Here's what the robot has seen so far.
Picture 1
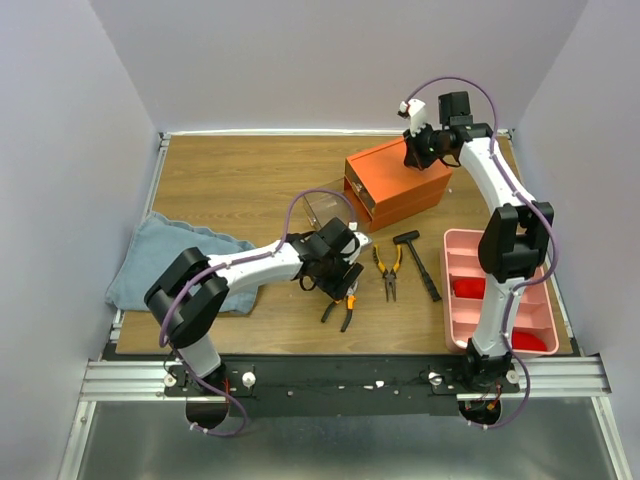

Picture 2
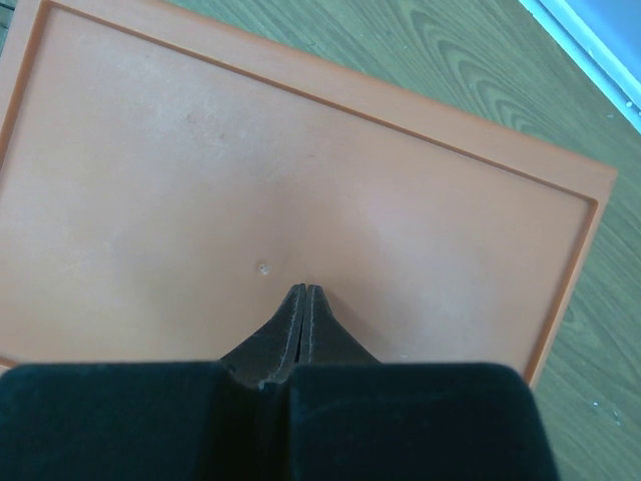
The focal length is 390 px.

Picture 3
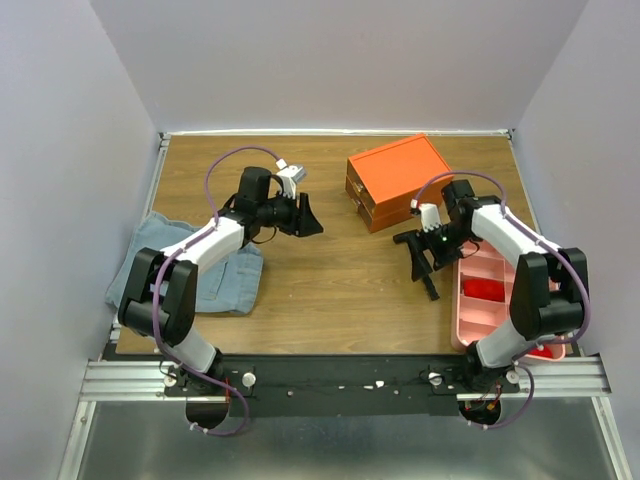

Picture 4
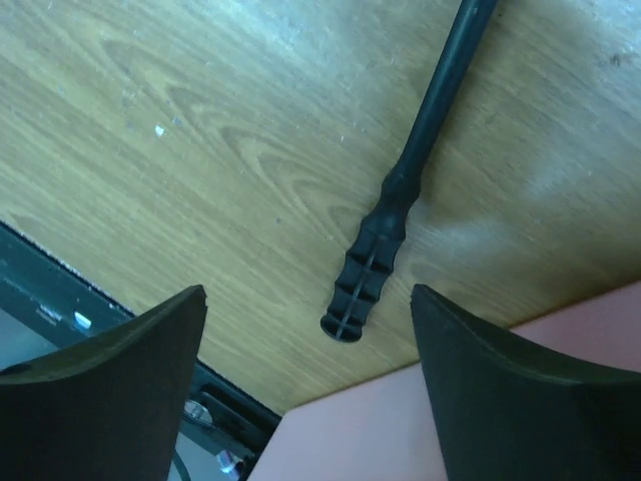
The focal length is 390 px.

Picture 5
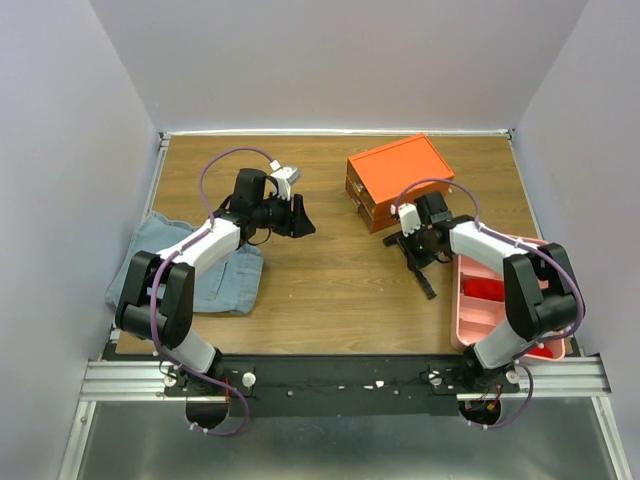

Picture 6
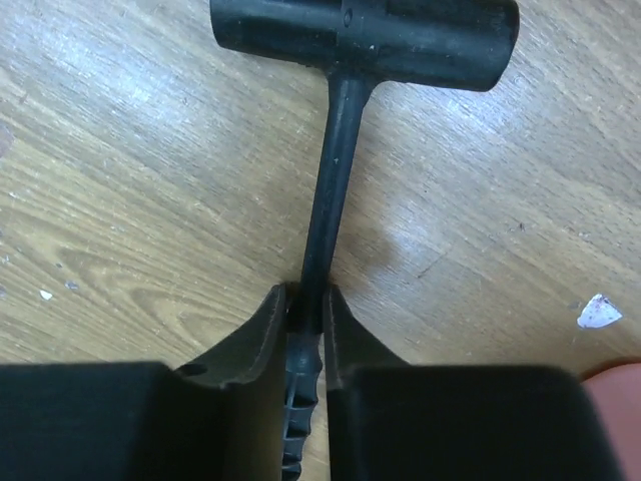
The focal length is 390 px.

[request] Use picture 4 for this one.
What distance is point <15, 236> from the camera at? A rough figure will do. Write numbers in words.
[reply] Two hundred ninety-two millimetres
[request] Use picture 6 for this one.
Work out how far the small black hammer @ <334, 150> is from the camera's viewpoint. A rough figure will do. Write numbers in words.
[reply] One hundred thirteen millimetres
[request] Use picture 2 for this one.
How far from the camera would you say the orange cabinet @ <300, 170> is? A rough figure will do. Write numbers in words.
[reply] One hundred thirty-five millimetres
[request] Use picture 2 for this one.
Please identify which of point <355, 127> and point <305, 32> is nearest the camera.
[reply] Point <355, 127>
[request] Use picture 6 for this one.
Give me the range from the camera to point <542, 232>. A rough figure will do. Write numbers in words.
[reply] One hundred thirty-six millimetres
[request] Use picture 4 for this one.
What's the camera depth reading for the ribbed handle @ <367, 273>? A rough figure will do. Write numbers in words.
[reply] One hundred seventy-eight millimetres
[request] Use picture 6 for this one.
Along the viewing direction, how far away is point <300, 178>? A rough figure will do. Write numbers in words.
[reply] One hundred thirty millimetres
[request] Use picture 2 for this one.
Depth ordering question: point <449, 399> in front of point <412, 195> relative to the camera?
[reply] Yes
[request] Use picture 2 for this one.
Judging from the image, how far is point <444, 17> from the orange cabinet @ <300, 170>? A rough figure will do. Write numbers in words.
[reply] Two hundred twenty-one millimetres
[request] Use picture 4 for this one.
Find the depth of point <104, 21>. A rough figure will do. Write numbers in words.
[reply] One hundred sixty-nine millimetres
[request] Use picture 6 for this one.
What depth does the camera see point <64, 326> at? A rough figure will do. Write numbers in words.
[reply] One hundred sixty-two millimetres
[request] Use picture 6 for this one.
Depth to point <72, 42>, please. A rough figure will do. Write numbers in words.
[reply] One hundred thirteen millimetres
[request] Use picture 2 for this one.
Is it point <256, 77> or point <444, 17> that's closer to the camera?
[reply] Point <256, 77>
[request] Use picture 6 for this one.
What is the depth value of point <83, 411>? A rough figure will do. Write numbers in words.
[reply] Thirty-one millimetres
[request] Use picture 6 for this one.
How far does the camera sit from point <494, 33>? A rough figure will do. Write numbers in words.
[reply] Ninety-two millimetres
